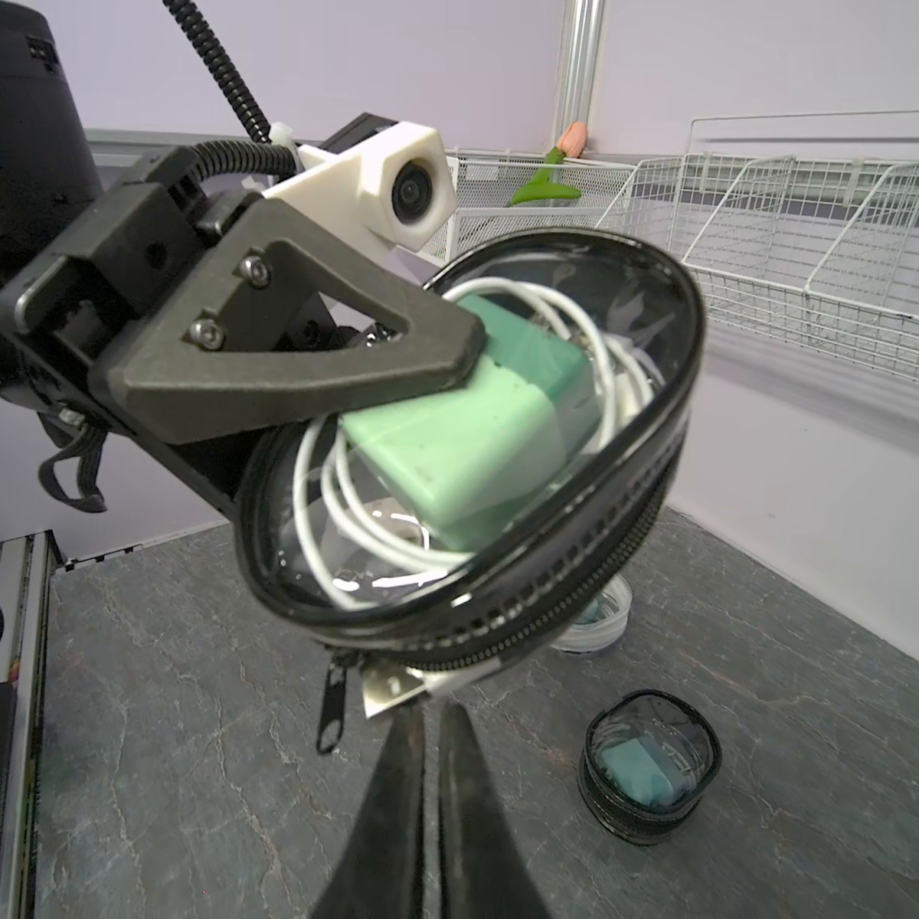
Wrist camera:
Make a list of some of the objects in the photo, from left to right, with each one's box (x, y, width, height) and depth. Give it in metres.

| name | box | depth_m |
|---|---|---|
| white cable | [293, 277, 359, 333] | 0.100 |
| green charger block | [341, 295, 259, 256] | 0.092 |
| green carrot toy | [509, 122, 78, 84] | 0.681 |
| green charger block | [600, 737, 86, 70] | 0.364 |

